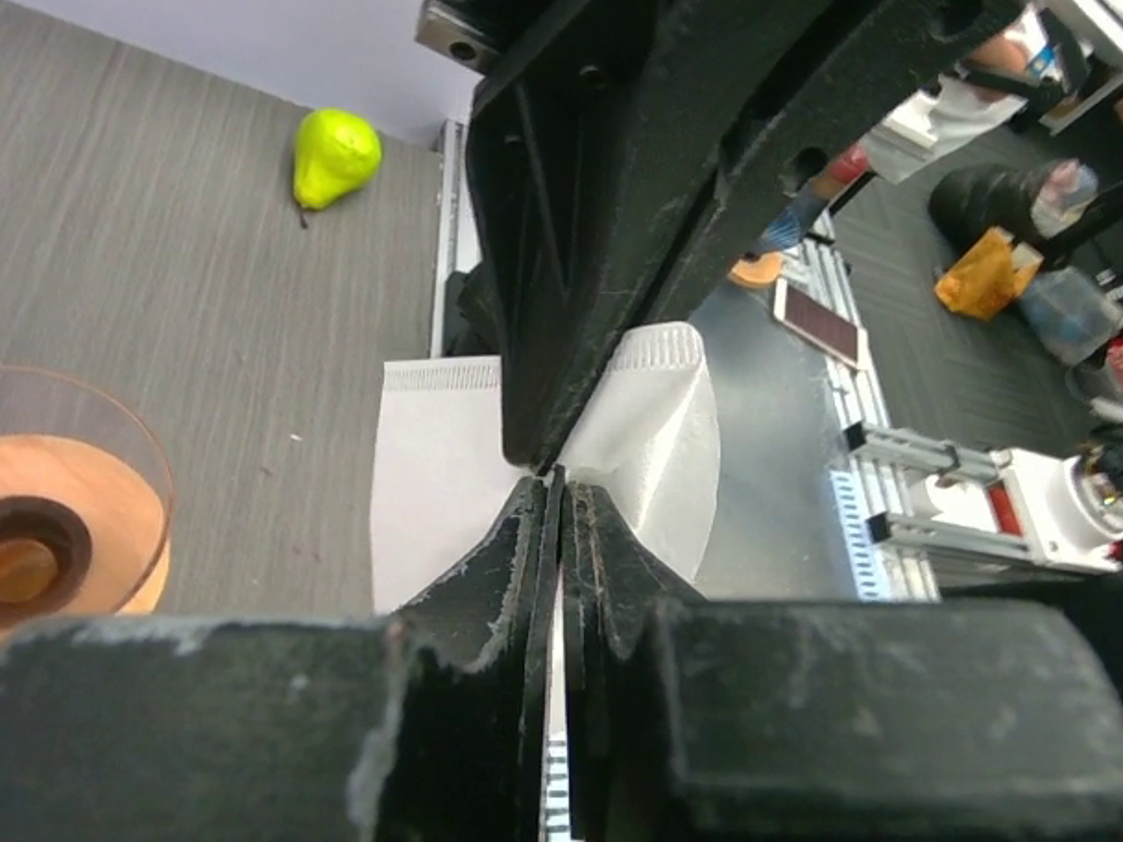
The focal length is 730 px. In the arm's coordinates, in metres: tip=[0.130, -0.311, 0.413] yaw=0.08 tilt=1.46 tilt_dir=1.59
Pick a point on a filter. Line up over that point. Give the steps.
Filter: pixel (438, 492)
Going straight down, the gripper lands at: (561, 491)
Offset right in the picture ≈ -0.018 m
Offset up in the picture ≈ 0.009 m
Picture right, in the arm's axes = (cos(yaw), sin(yaw)) = (cos(0.08), sin(0.08)) = (0.997, 0.080)
Picture up, in the arm's axes = (-sin(yaw), cos(yaw)) = (-0.080, 0.997)
Move = offset right * picture right + offset up * picture up = -0.018 * (0.997, 0.080) + 0.009 * (-0.080, 0.997) = (-0.019, 0.008) m
New position = tip + move = (0.130, -0.311) + (-0.019, 0.008) = (0.111, -0.303) m
Distance to move = sqrt((-0.019)^2 + 0.008^2) = 0.021 m
Lined up before moving (within 0.02 m)? 0.021 >= 0.02, so no
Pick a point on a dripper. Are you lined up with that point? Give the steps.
Dripper: pixel (41, 534)
Going straight down, the gripper lands at: (561, 491)
Offset right in the picture ≈ -0.141 m
Offset up in the picture ≈ 0.064 m (measured parallel to the ground, though from here the point appears below the landing spot)
Picture right, in the arm's axes = (cos(yaw), sin(yaw)) = (cos(0.08), sin(0.08)) = (0.997, 0.080)
Picture up, in the arm's axes = (-sin(yaw), cos(yaw)) = (-0.080, 0.997)
Move = offset right * picture right + offset up * picture up = -0.141 * (0.997, 0.080) + 0.064 * (-0.080, 0.997) = (-0.146, 0.053) m
New position = tip + move = (0.130, -0.311) + (-0.146, 0.053) = (-0.016, -0.258) m
Distance to move = sqrt((-0.146)^2 + 0.053^2) = 0.155 m
Lined up (within 0.02 m)? 0.155 >= 0.02, so no
